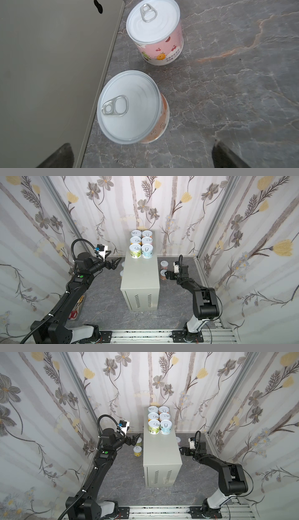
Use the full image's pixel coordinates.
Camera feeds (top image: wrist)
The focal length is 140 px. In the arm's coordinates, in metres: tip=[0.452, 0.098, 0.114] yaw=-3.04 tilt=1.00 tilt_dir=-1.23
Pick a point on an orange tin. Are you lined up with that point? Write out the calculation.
Orange tin: at (130, 106)
Going straight down, the gripper lands at: (168, 151)
Gap right in the picture ≈ -0.029 m
Gap up in the picture ≈ 0.042 m
Picture right, in the arm's axes = (cos(yaw), sin(yaw)) = (cos(-3.04), sin(-3.04)) = (-0.995, -0.101)
Picture up, in the arm's axes = (-sin(yaw), cos(yaw)) = (0.101, -0.995)
Move = gap right · picture right + gap up · picture up = -0.029 · (-0.995, -0.101) + 0.042 · (0.101, -0.995) = (0.033, -0.039) m
Goal = tip + move = (0.452, 0.098) + (0.033, -0.039) = (0.485, 0.059) m
Length of the move = √(0.033² + (-0.039)²) = 0.051 m
Lined up (within 0.02 m)? 0.051 ≥ 0.02, so no
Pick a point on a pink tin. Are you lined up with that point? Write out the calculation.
Pink tin: at (155, 30)
Going straight down, the gripper lands at: (168, 151)
Gap right in the picture ≈ 0.006 m (as if seen from straight overhead; perspective puts the point's pixel left of the landing spot)
Gap up in the picture ≈ 0.132 m
Picture right, in the arm's axes = (cos(yaw), sin(yaw)) = (cos(-3.04), sin(-3.04)) = (-0.995, -0.101)
Picture up, in the arm's axes = (-sin(yaw), cos(yaw)) = (0.101, -0.995)
Move = gap right · picture right + gap up · picture up = 0.006 · (-0.995, -0.101) + 0.132 · (0.101, -0.995) = (0.007, -0.132) m
Goal = tip + move = (0.452, 0.098) + (0.007, -0.132) = (0.459, -0.034) m
Length of the move = √(0.007² + (-0.132)²) = 0.132 m
Lined up (within 0.02 m)? 0.132 ≥ 0.02, so no
